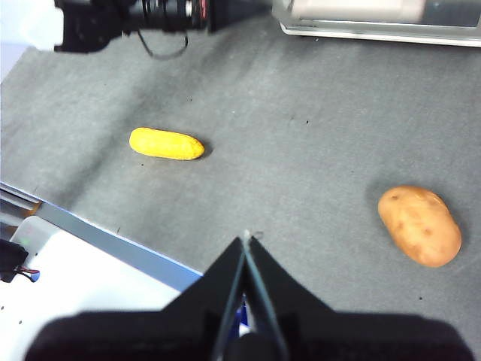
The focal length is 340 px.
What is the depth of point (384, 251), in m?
0.39
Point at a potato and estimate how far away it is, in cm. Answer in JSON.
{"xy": [420, 226], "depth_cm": 33.5}
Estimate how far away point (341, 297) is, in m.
0.39
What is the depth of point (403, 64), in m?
0.48
